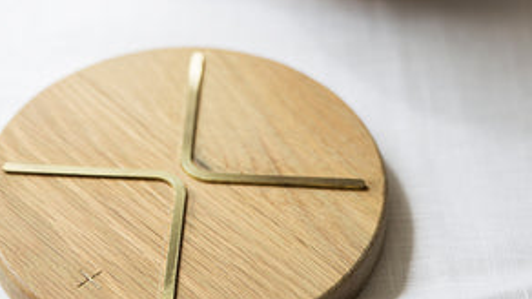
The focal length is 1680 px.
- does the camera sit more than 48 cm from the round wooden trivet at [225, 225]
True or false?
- True
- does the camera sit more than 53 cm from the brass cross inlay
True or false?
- True
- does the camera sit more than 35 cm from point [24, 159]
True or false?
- True
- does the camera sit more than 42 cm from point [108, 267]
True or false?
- True
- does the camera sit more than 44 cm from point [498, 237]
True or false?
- True
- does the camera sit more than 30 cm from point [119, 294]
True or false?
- True
